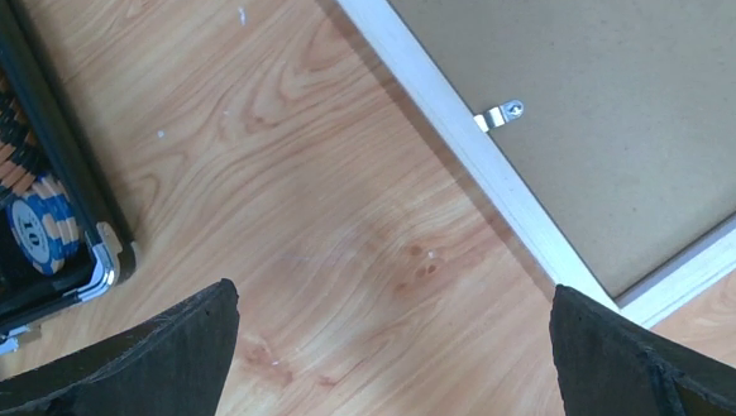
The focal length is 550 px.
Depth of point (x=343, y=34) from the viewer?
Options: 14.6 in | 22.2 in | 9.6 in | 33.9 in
9.6 in
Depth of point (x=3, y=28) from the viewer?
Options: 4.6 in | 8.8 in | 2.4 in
8.8 in
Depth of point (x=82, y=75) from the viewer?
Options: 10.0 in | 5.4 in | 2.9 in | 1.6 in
10.0 in
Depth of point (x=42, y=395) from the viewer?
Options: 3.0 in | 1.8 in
3.0 in
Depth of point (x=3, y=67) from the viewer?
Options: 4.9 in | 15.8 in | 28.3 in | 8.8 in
8.8 in
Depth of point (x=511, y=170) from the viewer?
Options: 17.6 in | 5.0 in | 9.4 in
9.4 in
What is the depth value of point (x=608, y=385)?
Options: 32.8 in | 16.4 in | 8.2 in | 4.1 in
4.1 in
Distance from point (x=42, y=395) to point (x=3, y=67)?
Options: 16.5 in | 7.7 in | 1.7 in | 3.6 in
7.7 in
